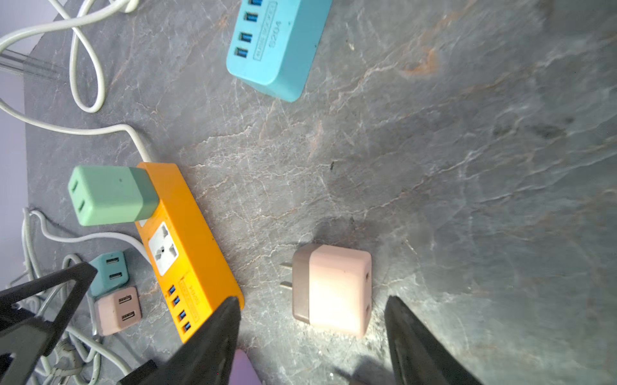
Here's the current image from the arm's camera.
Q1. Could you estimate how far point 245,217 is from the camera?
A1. 18.7 centimeters

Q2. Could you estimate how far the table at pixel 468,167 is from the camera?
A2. 11.5 centimeters

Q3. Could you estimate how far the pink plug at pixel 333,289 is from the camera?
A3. 12.2 centimeters

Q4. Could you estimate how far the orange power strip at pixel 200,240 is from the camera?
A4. 19.2 centimeters

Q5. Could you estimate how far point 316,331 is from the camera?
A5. 15.6 centimeters

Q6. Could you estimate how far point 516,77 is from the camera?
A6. 10.7 centimeters

